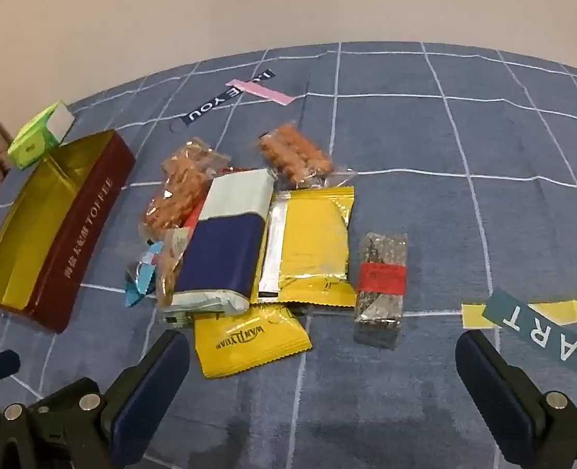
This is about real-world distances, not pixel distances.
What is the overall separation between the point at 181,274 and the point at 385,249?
135 millimetres

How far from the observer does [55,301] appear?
0.239m

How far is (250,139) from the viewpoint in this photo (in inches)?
12.87

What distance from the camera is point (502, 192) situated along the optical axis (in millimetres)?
226

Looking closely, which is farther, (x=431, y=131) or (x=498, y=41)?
(x=498, y=41)

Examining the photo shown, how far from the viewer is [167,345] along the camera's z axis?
0.091 m

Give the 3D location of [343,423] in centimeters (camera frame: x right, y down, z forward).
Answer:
(3.0, 11.1, 16.3)

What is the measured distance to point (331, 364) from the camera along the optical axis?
18.6 cm

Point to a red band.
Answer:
(382,287)

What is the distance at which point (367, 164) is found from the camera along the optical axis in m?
0.273

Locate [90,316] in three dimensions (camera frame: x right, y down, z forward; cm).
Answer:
(-18.5, 7.3, 24.9)

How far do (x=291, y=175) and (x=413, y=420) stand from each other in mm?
205

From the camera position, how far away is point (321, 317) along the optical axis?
206 millimetres

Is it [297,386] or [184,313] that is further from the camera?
[184,313]

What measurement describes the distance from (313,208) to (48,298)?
254 millimetres

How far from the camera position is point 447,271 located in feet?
0.661

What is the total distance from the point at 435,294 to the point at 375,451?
10.9 cm
